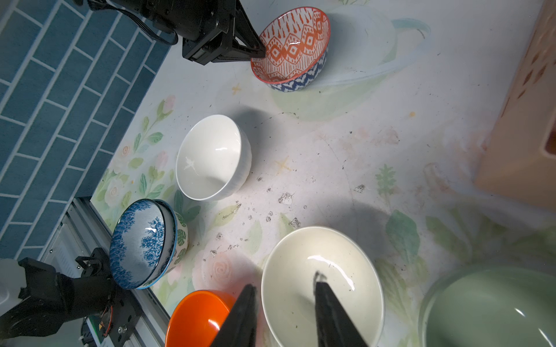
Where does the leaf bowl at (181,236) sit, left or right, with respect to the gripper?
Confirmed: left.
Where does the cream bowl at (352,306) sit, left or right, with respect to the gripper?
Confirmed: right.
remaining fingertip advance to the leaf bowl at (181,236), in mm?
Close to 161 mm.
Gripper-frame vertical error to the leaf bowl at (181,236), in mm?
You'd move 115 mm down.
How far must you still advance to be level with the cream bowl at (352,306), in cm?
Around 7.4 cm forward.
